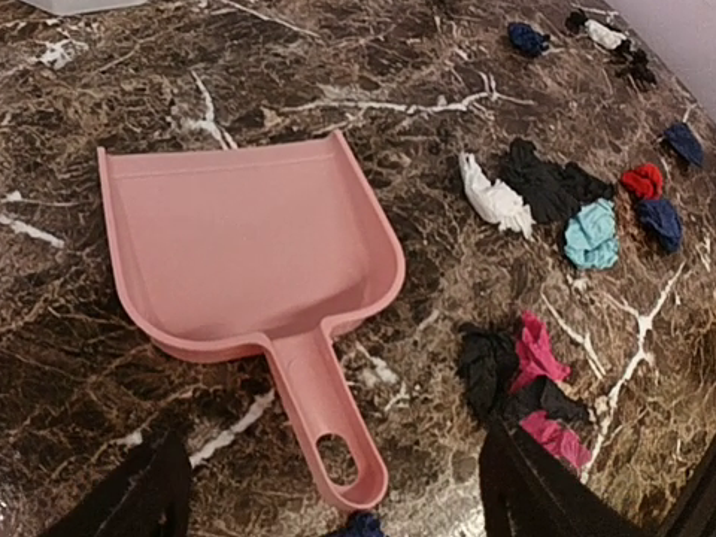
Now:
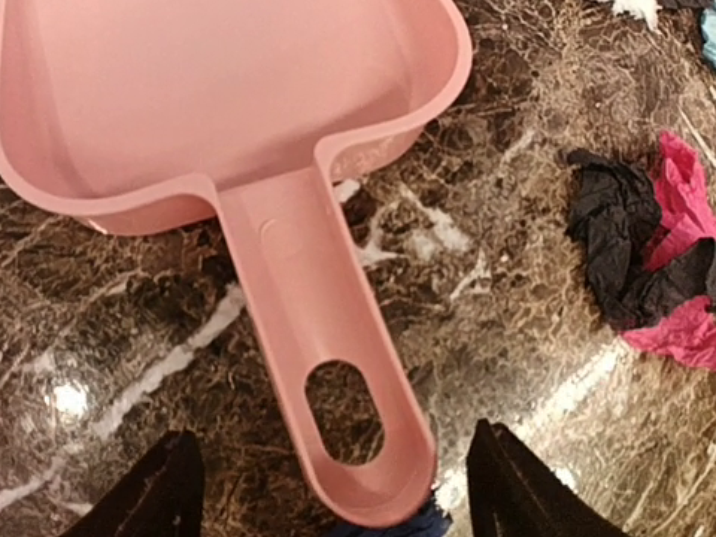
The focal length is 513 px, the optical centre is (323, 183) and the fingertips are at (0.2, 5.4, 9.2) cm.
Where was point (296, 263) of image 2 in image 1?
[309, 384]
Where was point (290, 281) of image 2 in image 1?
[307, 391]
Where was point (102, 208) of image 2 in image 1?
[201, 346]
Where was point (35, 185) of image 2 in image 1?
[154, 328]
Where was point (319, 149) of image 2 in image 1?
[324, 323]
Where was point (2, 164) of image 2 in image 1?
[132, 311]
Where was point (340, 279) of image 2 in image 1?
[334, 393]
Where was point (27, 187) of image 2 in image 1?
[151, 327]
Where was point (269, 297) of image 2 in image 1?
[297, 399]
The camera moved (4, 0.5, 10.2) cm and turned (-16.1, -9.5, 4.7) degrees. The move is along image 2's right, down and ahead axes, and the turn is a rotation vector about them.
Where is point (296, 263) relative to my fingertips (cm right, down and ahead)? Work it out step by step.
Match in image 1: (309, 384)
Lens distortion: small
Corrected for the turn = (309, 384) rotated by (16.1, 9.5, -4.7) degrees = (403, 229)
Disparity in x = 403 - 296 = 107 px
Pixels from centre = 403 - 323 = 80 px
Depth = (focal length · move right - pixels from centre · move ahead) / disparity = (513 · 4 - 80 · 10.2) / 107 = (2052 - 816) / 107 = 1236 / 107 = 11.6 cm
Right of the camera = (x - centre x) · depth / focal length = (296 - 323) · 11.6 / 513 = -0.6 cm
Down from the camera = (y - centre y) · depth / focal length = (263 - 183) · 11.6 / 513 = 1.8 cm
Offset = (right, down, depth) - fingertips = (-0.6, 1.8, 11.6) - (0.2, 5.4, 9.2) = (-0.8, -3.6, 2.4) cm
Between the fingers? no
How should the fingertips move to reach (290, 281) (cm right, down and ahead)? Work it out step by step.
Match in image 1: (307, 391)
Lens distortion: small
Corrected for the turn = (307, 391) rotated by (16.1, 9.5, -4.7) degrees = (402, 235)
Disparity in x = 402 - 290 = 112 px
Pixels from centre = 402 - 323 = 79 px
Depth = (focal length · move right - pixels from centre · move ahead) / disparity = (513 · 4 - 79 · 10.2) / 112 = (2052 - 805.8) / 112 = 1246.2 / 112 = 11.1 cm
Right of the camera = (x - centre x) · depth / focal length = (290 - 323) · 11.1 / 513 = -0.7 cm
Down from the camera = (y - centre y) · depth / focal length = (281 - 183) · 11.1 / 513 = 2.1 cm
Offset = (right, down, depth) - fingertips = (-0.7, 2.1, 11.1) - (0.2, 5.4, 9.2) = (-0.9, -3.3, 1.9) cm
Between the fingers? no
